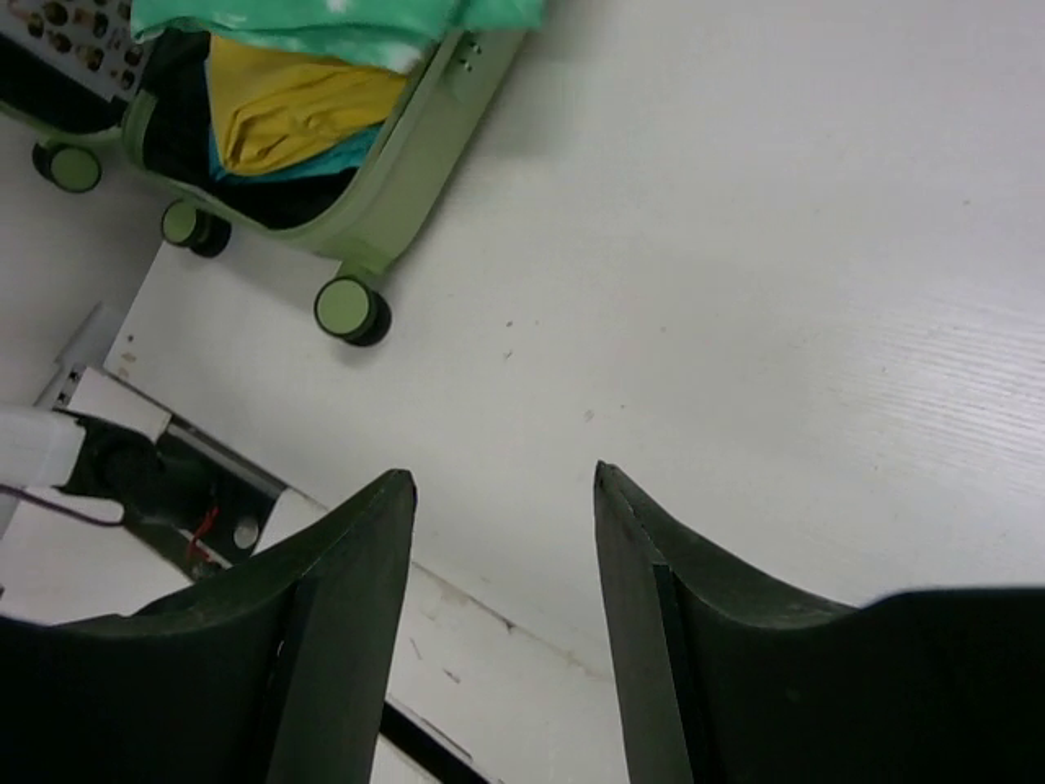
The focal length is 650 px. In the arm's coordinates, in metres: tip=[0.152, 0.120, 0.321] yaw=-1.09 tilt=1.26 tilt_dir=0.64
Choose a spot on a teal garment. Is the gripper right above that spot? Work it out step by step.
Teal garment: at (386, 33)
Where the gripper would land: (733, 571)
Error right in the image ≈ -0.175 m
Error up in the image ≈ 0.373 m
Image right, in the arm's axes = (cos(yaw), sin(yaw)) = (cos(-1.09), sin(-1.09)) = (0.462, -0.887)
Image up, in the arm's axes = (-sin(yaw), cos(yaw)) = (0.887, 0.462)
Move = error right × image right + error up × image up = -0.175 × (0.462, -0.887) + 0.373 × (0.887, 0.462) = (0.250, 0.328) m
New position = tip + move = (0.152, 0.120) + (0.250, 0.328) = (0.402, 0.448) m
Length of the move = √(0.250² + 0.328²) = 0.412 m
Lined up (within 0.02 m)? 0.412 ≥ 0.02, so no
